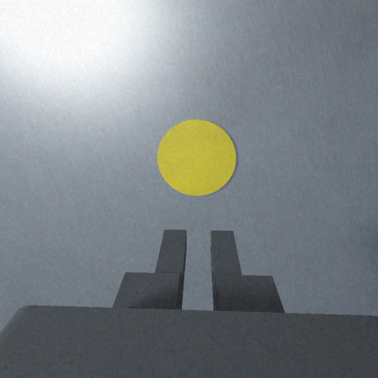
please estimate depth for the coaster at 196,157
37.7 centimetres

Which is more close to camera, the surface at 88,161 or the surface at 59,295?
the surface at 88,161

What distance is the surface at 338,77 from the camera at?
34.0 centimetres

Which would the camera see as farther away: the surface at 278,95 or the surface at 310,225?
the surface at 310,225

